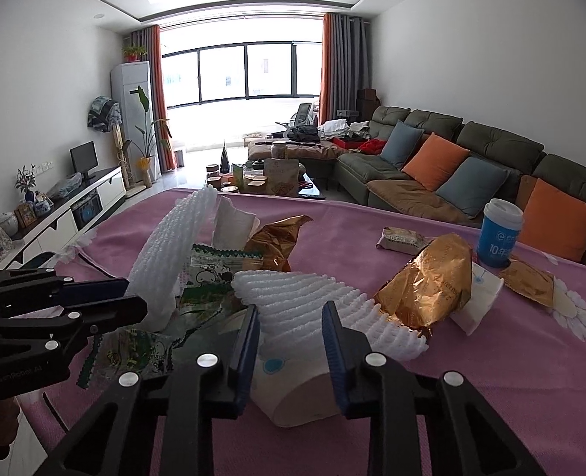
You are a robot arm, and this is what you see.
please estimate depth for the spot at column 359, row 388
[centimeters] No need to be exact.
7
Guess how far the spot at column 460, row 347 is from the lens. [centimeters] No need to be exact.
17
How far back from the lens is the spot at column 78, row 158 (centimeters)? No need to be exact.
190
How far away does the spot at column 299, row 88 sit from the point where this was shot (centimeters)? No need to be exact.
445
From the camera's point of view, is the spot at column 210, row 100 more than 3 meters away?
Yes
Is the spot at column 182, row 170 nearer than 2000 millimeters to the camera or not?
No
